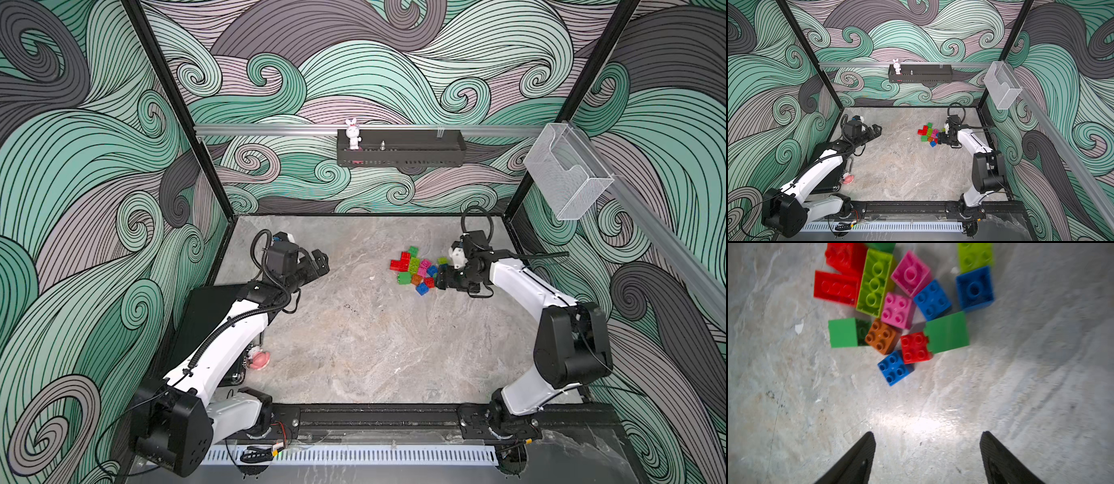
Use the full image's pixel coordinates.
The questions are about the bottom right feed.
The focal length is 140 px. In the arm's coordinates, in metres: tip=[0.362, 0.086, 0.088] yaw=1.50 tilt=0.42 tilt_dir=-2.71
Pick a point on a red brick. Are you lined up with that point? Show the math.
Red brick: at (916, 347)
Spot straight below the gripper: (939, 396)
Offset right in the image ≈ -0.026 m
Offset up in the image ≈ 0.060 m
Image right, in the arm's axes = (cos(yaw), sin(yaw)) = (cos(1.50), sin(1.50)) = (0.071, 0.997)
Image up, in the arm's axes = (-sin(yaw), cos(yaw)) = (-0.997, 0.071)
Move = offset right × image right + offset up × image up = -0.026 × (0.071, 0.997) + 0.060 × (-0.997, 0.071) = (-0.062, -0.022) m
Goal = tip + move = (0.362, 0.086) + (-0.062, -0.022) = (0.300, 0.064) m
Distance to move = √((-0.062)² + (-0.022)²) = 0.066 m
Lined up (within 0.02 m)? 0.066 ≥ 0.02, so no
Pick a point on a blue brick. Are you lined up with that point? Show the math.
Blue brick: at (894, 368)
Spot straight below the gripper: (939, 396)
Offset right in the image ≈ -0.055 m
Offset up in the image ≈ 0.035 m
Image right, in the arm's axes = (cos(yaw), sin(yaw)) = (cos(1.50), sin(1.50)) = (0.071, 0.997)
Image up, in the arm's axes = (-sin(yaw), cos(yaw)) = (-0.997, 0.071)
Move = offset right × image right + offset up × image up = -0.055 × (0.071, 0.997) + 0.035 × (-0.997, 0.071) = (-0.039, -0.052) m
Goal = tip + move = (0.362, 0.086) + (-0.039, -0.052) = (0.323, 0.034) m
Distance to move = √((-0.039)² + (-0.052)²) = 0.065 m
Lined up (within 0.02 m)? 0.065 ≥ 0.02, so no
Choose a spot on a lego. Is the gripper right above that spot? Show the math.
Lego: at (897, 310)
Spot straight below the gripper: (939, 396)
Offset right in the image ≈ -0.049 m
Offset up in the image ≈ 0.101 m
Image right, in the arm's axes = (cos(yaw), sin(yaw)) = (cos(1.50), sin(1.50)) = (0.071, 0.997)
Image up, in the arm's axes = (-sin(yaw), cos(yaw)) = (-0.997, 0.071)
Move = offset right × image right + offset up × image up = -0.049 × (0.071, 0.997) + 0.101 × (-0.997, 0.071) = (-0.104, -0.042) m
Goal = tip + move = (0.362, 0.086) + (-0.104, -0.042) = (0.258, 0.044) m
Distance to move = √((-0.104)² + (-0.042)²) = 0.112 m
Lined up (within 0.02 m)? 0.112 ≥ 0.02, so no
